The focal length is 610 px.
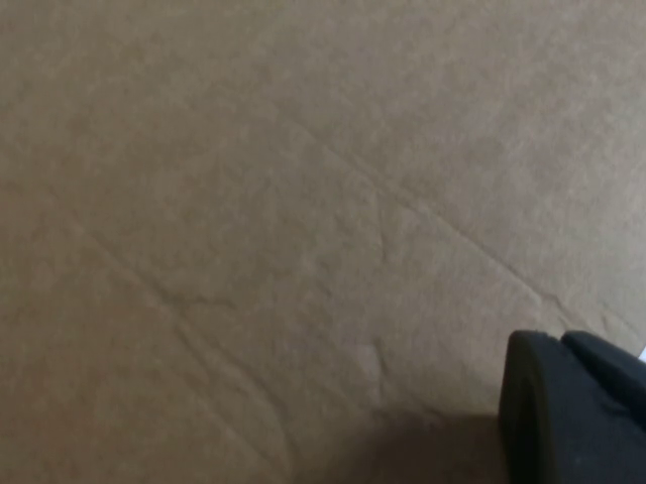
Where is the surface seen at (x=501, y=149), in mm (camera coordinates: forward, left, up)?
(111, -32, 18)

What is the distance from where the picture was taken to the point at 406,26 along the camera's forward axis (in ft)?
0.408

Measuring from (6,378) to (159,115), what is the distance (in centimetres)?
4.8

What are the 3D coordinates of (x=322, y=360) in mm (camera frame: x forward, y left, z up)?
(86, 0, -16)

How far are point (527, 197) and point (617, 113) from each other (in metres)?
0.031

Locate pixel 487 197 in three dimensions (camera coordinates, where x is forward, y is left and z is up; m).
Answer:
(0.105, -0.028, 0.009)

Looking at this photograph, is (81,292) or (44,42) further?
(44,42)

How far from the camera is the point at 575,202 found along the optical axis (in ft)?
0.351

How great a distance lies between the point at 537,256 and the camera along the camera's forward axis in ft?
0.329

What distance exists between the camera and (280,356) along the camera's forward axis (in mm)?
86

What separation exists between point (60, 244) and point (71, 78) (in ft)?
0.109

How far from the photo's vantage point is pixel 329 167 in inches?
4.07

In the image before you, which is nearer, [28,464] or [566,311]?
[28,464]

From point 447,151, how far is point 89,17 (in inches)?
2.75

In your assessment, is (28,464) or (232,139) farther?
(232,139)

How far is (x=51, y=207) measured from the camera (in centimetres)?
9.3

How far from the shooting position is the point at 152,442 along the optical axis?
0.256 ft

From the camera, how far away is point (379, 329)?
0.090 m

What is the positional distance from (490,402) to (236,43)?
0.077 meters

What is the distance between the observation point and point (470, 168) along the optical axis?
0.353ft
